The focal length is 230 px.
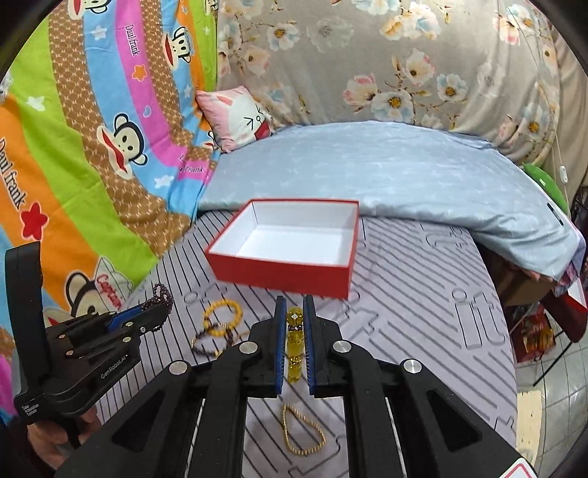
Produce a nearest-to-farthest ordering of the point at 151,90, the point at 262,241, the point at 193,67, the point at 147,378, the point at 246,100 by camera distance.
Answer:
the point at 147,378
the point at 262,241
the point at 151,90
the point at 193,67
the point at 246,100

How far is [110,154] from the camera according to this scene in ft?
1.298

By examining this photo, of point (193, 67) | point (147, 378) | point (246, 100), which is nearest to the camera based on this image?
point (147, 378)

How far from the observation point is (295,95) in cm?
100.3

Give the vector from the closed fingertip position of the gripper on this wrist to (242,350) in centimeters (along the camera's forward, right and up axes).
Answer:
(-5.8, -1.9, 0.1)

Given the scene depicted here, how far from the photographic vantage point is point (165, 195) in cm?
55.3

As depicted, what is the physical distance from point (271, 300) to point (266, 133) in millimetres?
1047

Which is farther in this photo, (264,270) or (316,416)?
(264,270)

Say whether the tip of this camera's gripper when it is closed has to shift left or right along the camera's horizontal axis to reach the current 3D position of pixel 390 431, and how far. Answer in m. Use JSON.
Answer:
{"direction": "right", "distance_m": 0.021}

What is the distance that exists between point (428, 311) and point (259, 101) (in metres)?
1.263

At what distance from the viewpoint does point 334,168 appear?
0.627m

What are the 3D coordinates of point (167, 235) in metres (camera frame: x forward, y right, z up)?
(0.550, -0.347, 0.034)

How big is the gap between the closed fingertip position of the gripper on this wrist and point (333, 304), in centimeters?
19.9

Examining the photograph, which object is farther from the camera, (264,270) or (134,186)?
(134,186)

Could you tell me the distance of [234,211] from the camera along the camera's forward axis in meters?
0.571

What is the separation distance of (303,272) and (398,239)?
217 millimetres

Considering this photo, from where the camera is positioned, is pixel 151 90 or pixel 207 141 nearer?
pixel 151 90

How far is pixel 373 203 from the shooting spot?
45.6 cm

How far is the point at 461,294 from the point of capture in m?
0.279

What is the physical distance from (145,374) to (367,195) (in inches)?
21.27

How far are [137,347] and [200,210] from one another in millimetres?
525

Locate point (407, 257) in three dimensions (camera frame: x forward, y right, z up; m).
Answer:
(0.362, 0.195, -0.018)

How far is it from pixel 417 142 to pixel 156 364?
110.7 centimetres

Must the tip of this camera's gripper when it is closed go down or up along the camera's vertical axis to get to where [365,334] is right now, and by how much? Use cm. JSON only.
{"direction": "down", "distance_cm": 7.6}

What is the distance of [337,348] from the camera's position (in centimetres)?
7.0

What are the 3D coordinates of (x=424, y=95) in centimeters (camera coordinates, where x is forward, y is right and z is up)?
(79.1, 62.7, 74.2)

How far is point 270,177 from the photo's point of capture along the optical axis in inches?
24.68
